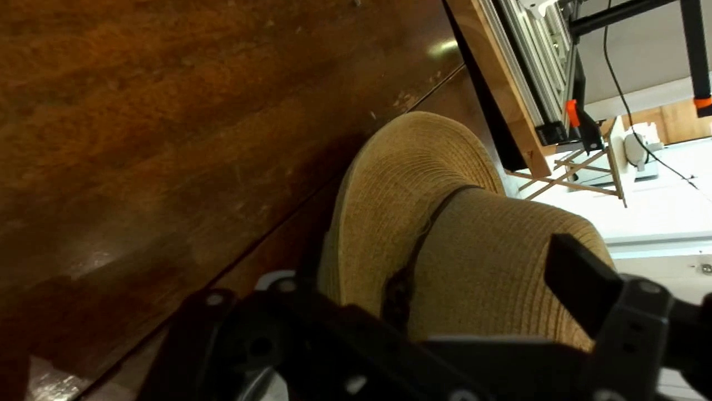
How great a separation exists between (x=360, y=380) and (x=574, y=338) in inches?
6.64

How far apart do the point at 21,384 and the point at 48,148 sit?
0.082 meters

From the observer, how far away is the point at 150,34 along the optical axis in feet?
0.616

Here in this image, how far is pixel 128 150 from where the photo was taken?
17.2 cm

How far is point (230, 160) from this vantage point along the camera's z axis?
0.208 m

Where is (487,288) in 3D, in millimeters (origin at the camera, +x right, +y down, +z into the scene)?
(72, 48, 228)

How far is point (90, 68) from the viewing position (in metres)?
0.167

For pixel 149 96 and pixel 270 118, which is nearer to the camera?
pixel 149 96

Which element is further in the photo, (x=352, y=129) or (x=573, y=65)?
(x=573, y=65)

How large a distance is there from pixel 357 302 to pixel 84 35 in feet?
0.611

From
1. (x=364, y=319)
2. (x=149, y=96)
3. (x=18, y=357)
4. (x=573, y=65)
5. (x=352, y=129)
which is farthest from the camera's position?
(x=573, y=65)

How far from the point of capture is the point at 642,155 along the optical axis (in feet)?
7.462

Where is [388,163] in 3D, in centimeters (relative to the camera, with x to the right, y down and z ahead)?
(2.1, -2.8, 29.7)

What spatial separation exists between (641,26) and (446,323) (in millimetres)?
1971

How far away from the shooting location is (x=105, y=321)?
0.156m

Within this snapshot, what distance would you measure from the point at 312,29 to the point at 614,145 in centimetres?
233.0

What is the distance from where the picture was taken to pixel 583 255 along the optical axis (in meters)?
0.136

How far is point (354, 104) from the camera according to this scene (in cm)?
29.1

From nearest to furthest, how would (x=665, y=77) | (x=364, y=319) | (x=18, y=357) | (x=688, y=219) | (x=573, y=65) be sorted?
1. (x=364, y=319)
2. (x=18, y=357)
3. (x=573, y=65)
4. (x=665, y=77)
5. (x=688, y=219)

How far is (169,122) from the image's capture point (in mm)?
188

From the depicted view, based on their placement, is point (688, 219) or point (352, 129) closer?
point (352, 129)

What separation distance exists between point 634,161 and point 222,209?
8.770 feet

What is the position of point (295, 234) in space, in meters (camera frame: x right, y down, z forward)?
(-0.036, 0.019, 0.232)
